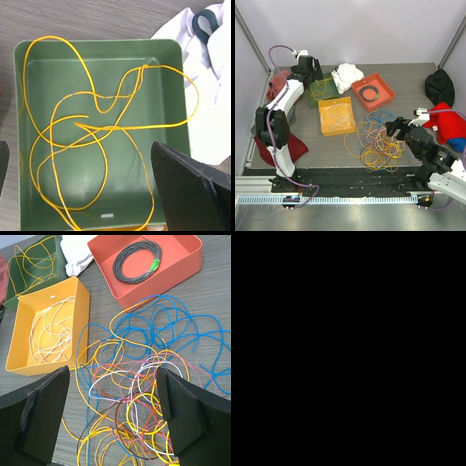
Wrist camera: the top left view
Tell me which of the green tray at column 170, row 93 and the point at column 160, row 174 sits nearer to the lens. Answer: the point at column 160, row 174
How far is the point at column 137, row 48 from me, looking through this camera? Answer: approx. 29.8 centimetres
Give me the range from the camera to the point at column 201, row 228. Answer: approx. 9.2 centimetres
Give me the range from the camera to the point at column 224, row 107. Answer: approx. 29.8 centimetres
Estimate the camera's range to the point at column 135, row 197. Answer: approx. 31.5 centimetres
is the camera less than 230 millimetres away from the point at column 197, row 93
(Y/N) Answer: N
